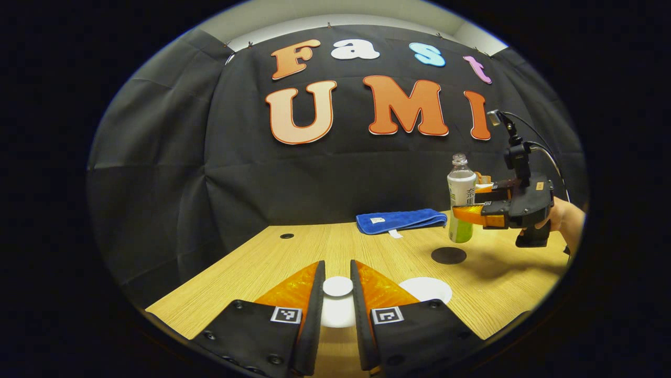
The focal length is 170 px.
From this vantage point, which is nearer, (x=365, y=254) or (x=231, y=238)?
(x=365, y=254)

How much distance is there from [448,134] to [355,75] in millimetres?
511

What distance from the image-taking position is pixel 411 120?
604 mm

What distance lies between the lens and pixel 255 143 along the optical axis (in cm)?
64.8

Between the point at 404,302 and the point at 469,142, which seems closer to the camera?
the point at 404,302

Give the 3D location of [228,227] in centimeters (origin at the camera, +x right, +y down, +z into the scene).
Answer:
(-51.1, 18.6, 66.9)

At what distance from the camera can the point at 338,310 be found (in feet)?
0.27

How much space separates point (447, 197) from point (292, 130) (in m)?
0.78

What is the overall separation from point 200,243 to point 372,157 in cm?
85.4

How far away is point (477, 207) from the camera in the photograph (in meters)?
0.22

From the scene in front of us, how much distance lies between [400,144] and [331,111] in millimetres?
330

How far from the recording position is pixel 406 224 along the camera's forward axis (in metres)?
0.59

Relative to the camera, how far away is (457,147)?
576mm

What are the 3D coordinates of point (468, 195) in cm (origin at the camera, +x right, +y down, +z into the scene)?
(25.1, 0.6, 24.4)

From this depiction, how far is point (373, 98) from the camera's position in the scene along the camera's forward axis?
1.962 feet

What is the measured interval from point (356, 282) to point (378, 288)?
16mm

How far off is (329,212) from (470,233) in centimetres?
57.1

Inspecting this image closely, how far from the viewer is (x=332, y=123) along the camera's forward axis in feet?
2.07

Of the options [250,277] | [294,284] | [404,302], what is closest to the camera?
[404,302]

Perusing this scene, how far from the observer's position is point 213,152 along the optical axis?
58.9cm

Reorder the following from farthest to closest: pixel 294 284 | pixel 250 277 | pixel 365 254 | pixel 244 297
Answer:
pixel 365 254 → pixel 250 277 → pixel 244 297 → pixel 294 284

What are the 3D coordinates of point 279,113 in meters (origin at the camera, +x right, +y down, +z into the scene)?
(-0.245, -0.387, 0.621)

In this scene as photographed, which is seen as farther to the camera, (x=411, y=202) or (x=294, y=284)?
(x=411, y=202)
